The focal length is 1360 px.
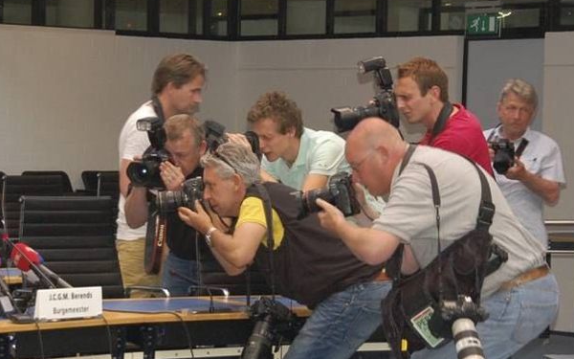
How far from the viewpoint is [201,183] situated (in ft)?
17.0

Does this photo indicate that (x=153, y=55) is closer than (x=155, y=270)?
No

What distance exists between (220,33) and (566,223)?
475cm

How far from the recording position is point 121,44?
41.5 ft

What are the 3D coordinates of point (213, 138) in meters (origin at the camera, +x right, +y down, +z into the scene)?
(-0.31, -0.17, 5.70)

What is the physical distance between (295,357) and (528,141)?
2794mm

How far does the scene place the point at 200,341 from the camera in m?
5.37

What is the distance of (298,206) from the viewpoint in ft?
16.6

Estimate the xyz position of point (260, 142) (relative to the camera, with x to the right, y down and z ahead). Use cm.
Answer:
(-11, -16, 579)

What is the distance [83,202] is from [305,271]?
1.52 meters

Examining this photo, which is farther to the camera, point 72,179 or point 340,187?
point 72,179

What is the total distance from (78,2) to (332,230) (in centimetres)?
870

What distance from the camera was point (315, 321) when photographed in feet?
17.1

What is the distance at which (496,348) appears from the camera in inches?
176

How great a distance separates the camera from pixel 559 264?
10.9 m

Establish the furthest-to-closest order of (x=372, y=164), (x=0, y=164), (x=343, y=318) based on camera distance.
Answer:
(x=0, y=164) > (x=343, y=318) > (x=372, y=164)

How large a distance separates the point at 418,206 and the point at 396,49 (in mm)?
8285

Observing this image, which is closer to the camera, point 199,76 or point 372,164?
point 372,164

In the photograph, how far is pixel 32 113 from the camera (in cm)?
1203

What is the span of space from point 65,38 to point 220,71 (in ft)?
5.55

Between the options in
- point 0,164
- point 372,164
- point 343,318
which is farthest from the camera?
point 0,164

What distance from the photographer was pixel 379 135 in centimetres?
434

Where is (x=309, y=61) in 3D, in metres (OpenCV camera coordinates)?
(0.21, -1.10, 12.83)
